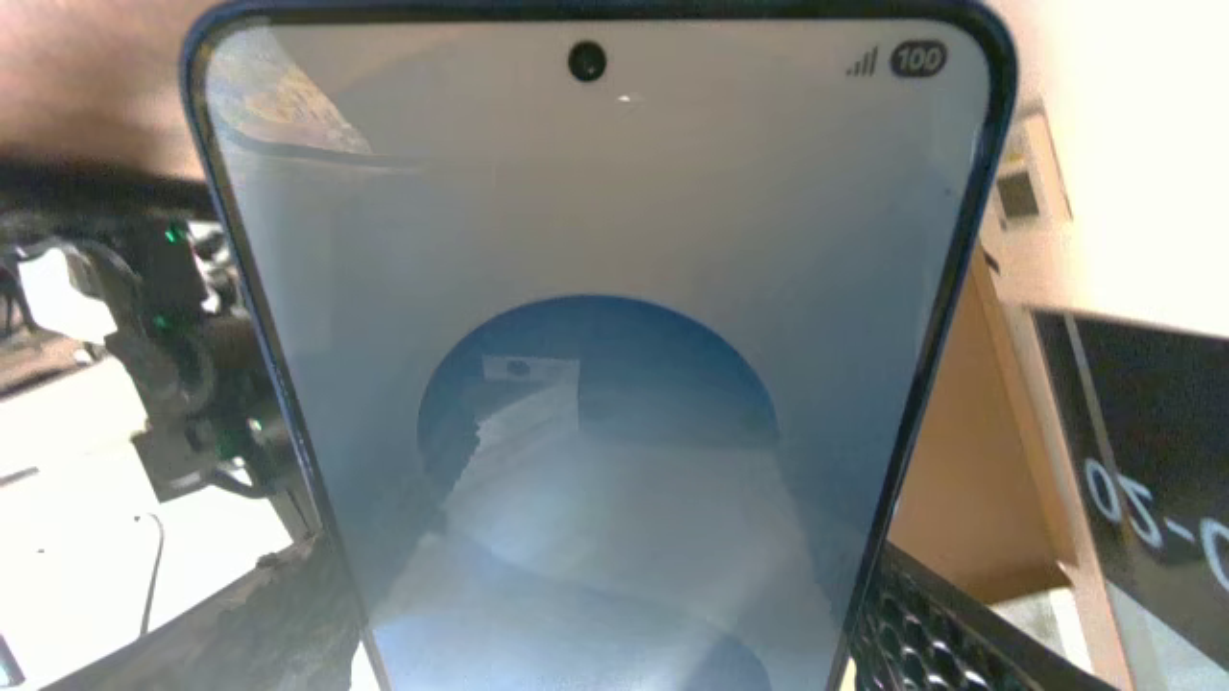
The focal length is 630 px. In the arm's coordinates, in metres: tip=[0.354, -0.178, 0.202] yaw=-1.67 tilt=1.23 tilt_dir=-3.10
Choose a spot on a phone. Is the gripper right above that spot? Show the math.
Phone: at (603, 214)
Spot straight below the gripper: (609, 567)
Error right in the picture ≈ 0.017 m
Error up in the picture ≈ 0.028 m
Picture right, in the arm's axes = (cos(yaw), sin(yaw)) = (cos(-1.67), sin(-1.67)) = (-0.099, -0.995)
Picture up, in the arm's axes = (-sin(yaw), cos(yaw)) = (0.995, -0.099)
Move = error right × picture right + error up × picture up = 0.017 × (-0.099, -0.995) + 0.028 × (0.995, -0.099) = (0.026, -0.020) m
Goal = tip + move = (0.354, -0.178) + (0.026, -0.020) = (0.380, -0.198) m
Distance to move = √(0.026² + (-0.020)²) = 0.033 m
Lined up (within 0.02 m)? 0.033 ≥ 0.02, so no
